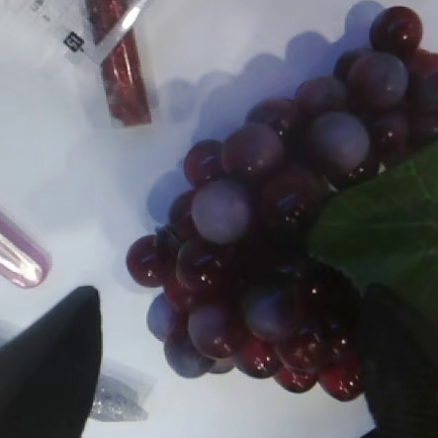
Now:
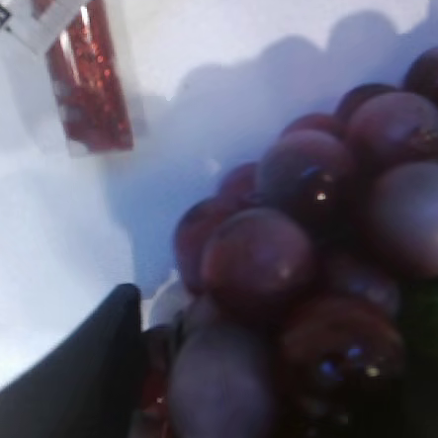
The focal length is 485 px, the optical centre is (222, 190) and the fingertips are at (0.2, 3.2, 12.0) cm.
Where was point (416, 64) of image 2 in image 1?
[339, 60]
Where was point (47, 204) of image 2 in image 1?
[98, 161]
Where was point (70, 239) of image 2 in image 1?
[111, 185]
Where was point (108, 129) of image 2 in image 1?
[136, 110]
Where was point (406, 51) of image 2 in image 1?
[335, 54]
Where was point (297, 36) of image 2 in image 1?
[264, 51]
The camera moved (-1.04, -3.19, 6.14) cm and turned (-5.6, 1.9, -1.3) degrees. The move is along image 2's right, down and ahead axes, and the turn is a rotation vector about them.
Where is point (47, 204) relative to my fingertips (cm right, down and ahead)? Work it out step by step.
In image 1: (98, 161)
Lens distortion: small
Without the rotation = (98, 161) rotated by (5.6, -1.9, 1.3) degrees = (80, 109)
Parallax in y = 109 - 204 = -95 px
Pixels from centre = 109 - 190 = -81 px
Depth = (focal length × move down - pixels from centre × move ahead) / parallax = (485 × (-3.19) - (-81) × 6.14) / (-95) = (-1547.15 - (-497.34)) / (-95) = -1049.81 / (-95) = 11.1 cm
Right of the camera = (x - centre x) × depth / focal length = (47 - 222) × 11.1 / 485 = -4.0 cm
Down from the camera = (y - centre y) × depth / focal length = (204 - 190) × 11.1 / 485 = 0.3 cm
From the fingertips = (right, down, depth) - fingertips = (-4.0, 0.3, 11.1) - (0.2, 3.2, 12.0) = (-4.2, -2.9, -0.9) cm
Between the fingers? no
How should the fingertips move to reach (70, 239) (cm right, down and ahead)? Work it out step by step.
In image 1: (111, 185)
Lens distortion: small
Without the rotation = (111, 185) rotated by (5.6, -1.9, 1.3) degrees = (94, 134)
Parallax in y = 134 - 239 = -105 px
Pixels from centre = 134 - 190 = -56 px
Depth = (focal length × move down - pixels from centre × move ahead) / parallax = (485 × (-3.19) - (-56) × 6.14) / (-105) = (-1547.15 - (-343.84)) / (-105) = -1203.31 / (-105) = 11.5 cm
Right of the camera = (x - centre x) × depth / focal length = (70 - 222) × 11.5 / 485 = -3.6 cm
Down from the camera = (y - centre y) × depth / focal length = (239 - 190) × 11.5 / 485 = 1.2 cm
From the fingertips = (right, down, depth) - fingertips = (-3.6, 1.2, 11.5) - (0.2, 3.2, 12.0) = (-3.8, -2.0, -0.5) cm
Between the fingers? no
